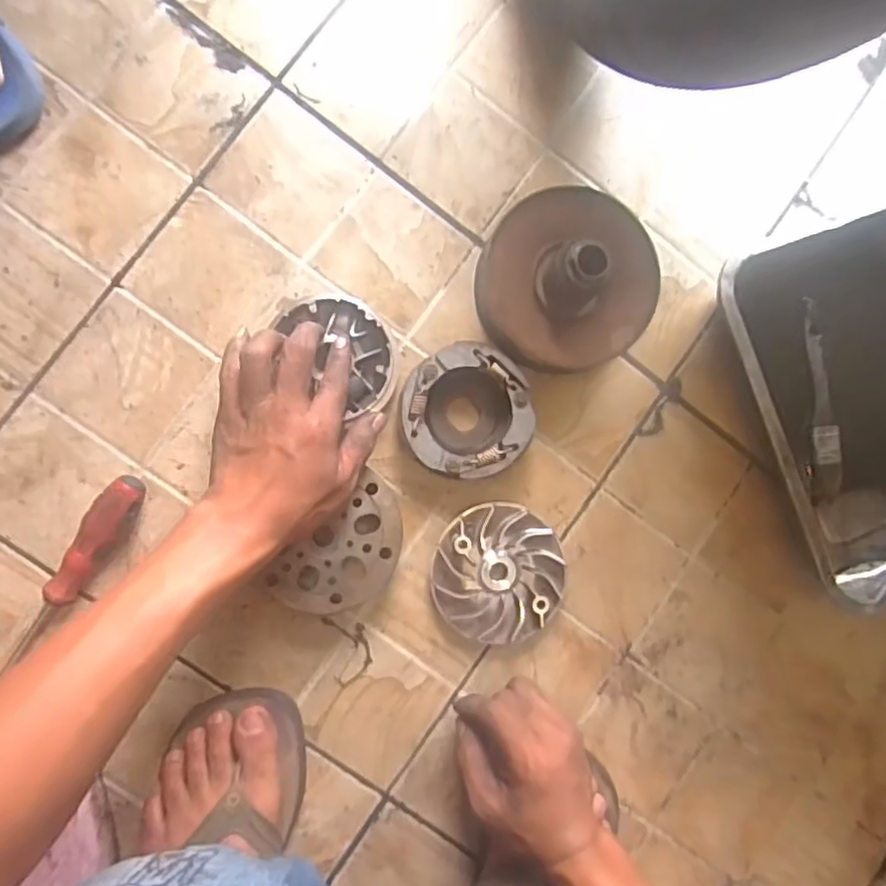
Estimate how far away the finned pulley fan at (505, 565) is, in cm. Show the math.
Edges: (497, 501), (497, 646)
Actual size ≈ 11.6 cm
Apparent size = 646 - 501 = 145 px
Focal length ≈ 650 px
Depth = focal length × actual size / apparent size = 650 × 11.6 / 145 = 52.0 cm
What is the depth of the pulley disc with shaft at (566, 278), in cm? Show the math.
Edges: (473, 281), (660, 280)
Actual size ≈ 14.4 cm
Apparent size = √((660 - 473)² + (281 - 280)²) = 187 px
Depth = focal length × actual size / apparent size = 650 × 14.4 / 187 = 50.1 cm
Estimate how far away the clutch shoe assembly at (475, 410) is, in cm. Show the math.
Edges: (467, 341), (467, 480)
Actual size ≈ 11.0 cm
Apparent size = 480 - 341 = 139 px
Depth = focal length × actual size / apparent size = 650 × 11.0 / 139 = 51.4 cm
